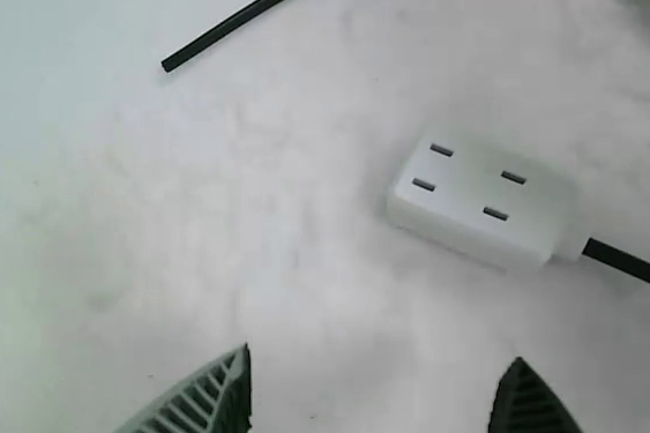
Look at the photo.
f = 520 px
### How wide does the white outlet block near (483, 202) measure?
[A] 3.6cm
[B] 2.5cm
A

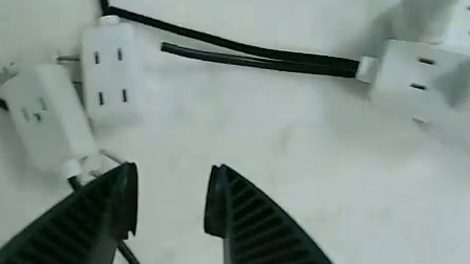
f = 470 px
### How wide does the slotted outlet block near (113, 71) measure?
2.9cm

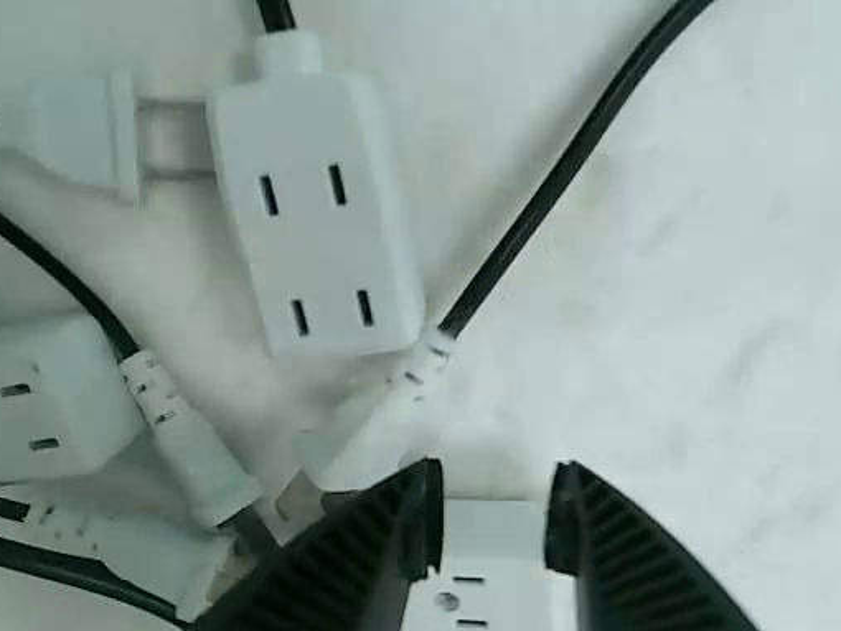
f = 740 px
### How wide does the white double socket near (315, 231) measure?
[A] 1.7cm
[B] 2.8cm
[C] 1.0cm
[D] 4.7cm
B

